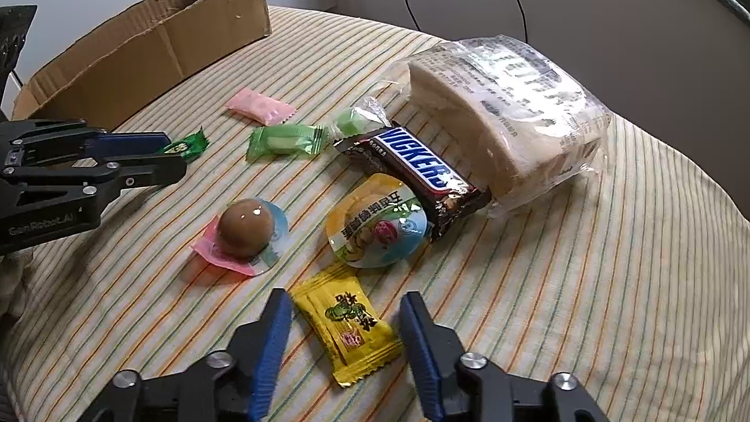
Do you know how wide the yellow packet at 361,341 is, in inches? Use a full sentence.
The width of the yellow packet at 361,341 is 0.9 inches.

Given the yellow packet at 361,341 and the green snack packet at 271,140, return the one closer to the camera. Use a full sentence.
Out of the yellow packet at 361,341 and the green snack packet at 271,140, closest to the camera is the yellow packet.

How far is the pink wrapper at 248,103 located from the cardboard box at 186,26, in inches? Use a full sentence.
The Euclidean distance from the pink wrapper at 248,103 to the cardboard box at 186,26 measures 3.8 inches.

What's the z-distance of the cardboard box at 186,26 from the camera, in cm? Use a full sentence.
The cardboard box at 186,26 lies at roughly 20.1 centimetres from the camera.

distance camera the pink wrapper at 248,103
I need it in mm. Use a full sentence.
The camera is separated from the pink wrapper at 248,103 by 197 millimetres.

